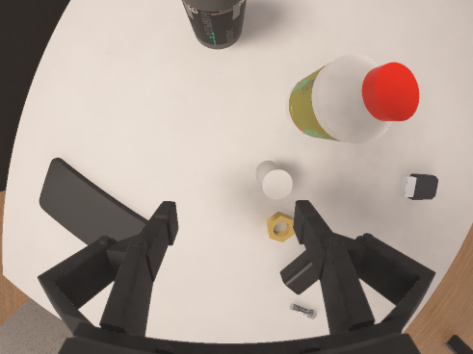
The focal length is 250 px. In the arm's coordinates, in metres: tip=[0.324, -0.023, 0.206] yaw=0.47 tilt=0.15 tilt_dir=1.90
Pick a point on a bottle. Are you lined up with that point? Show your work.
Bottle: pixel (353, 99)
Going straight down, the gripper lands at: (232, 175)
Error right in the picture ≈ 0.064 m
Error up in the picture ≈ 0.063 m
Picture right, in the arm's axes = (cos(yaw), sin(yaw)) = (cos(0.47), sin(0.47)) = (0.892, 0.453)
Picture up, in the arm's axes = (-sin(yaw), cos(yaw)) = (-0.453, 0.892)
Move = error right × picture right + error up × picture up = 0.064 × (0.892, 0.453) + 0.063 × (-0.453, 0.892) = (0.029, 0.085) m
Target = tip + move = (0.324, -0.023) + (0.029, 0.085) = (0.353, 0.062) m
Distance to move = √(0.029² + 0.085²) = 0.090 m
Lined up (within 0.02 m)? 0.090 ≥ 0.02, so no
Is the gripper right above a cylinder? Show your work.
Cylinder: pixel (274, 180)
Going straight down, the gripper lands at: (232, 175)
Error right in the picture ≈ 0.032 m
Error up in the picture ≈ 0.005 m
Picture right, in the arm's axes = (cos(yaw), sin(yaw)) = (cos(0.47), sin(0.47)) = (0.892, 0.453)
Picture up, in the arm's axes = (-sin(yaw), cos(yaw)) = (-0.453, 0.892)
Move = error right × picture right + error up × picture up = 0.032 × (0.892, 0.453) + 0.005 × (-0.453, 0.892) = (0.026, 0.019) m
Target = tip + move = (0.324, -0.023) + (0.026, 0.019) = (0.350, -0.004) m
Distance to move = √(0.026² + 0.019²) = 0.032 m
Lined up (within 0.02 m)? 0.032 ≥ 0.02, so no
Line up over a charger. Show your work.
Charger: pixel (299, 274)
Going straight down, the gripper lands at: (232, 175)
Error right in the picture ≈ 0.065 m
Error up in the picture ≈ -0.100 m
Picture right, in the arm's axes = (cos(yaw), sin(yaw)) = (cos(0.47), sin(0.47)) = (0.892, 0.453)
Picture up, in the arm's axes = (-sin(yaw), cos(yaw)) = (-0.453, 0.892)
Move = error right × picture right + error up × picture up = 0.065 × (0.892, 0.453) + (-0.100) × (-0.453, 0.892) = (0.103, -0.060) m
Target = tip + move = (0.324, -0.023) + (0.103, -0.060) = (0.427, -0.083) m
Distance to move = √(0.103² + (-0.060)²) = 0.119 m
Lined up already (within 0.02 m)? 0.119 ≥ 0.02, so no
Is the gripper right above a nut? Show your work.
Nut: pixel (283, 233)
Going straight down, the gripper lands at: (232, 175)
Error right in the picture ≈ 0.051 m
Error up in the picture ≈ -0.061 m
Picture right, in the arm's axes = (cos(yaw), sin(yaw)) = (cos(0.47), sin(0.47)) = (0.892, 0.453)
Picture up, in the arm's axes = (-sin(yaw), cos(yaw)) = (-0.453, 0.892)
Move = error right × picture right + error up × picture up = 0.051 × (0.892, 0.453) + (-0.061) × (-0.453, 0.892) = (0.073, -0.031) m
Target = tip + move = (0.324, -0.023) + (0.073, -0.031) = (0.397, -0.054) m
Distance to move = √(0.073² + (-0.031)²) = 0.079 m
Lined up (within 0.02 m)? 0.079 ≥ 0.02, so no
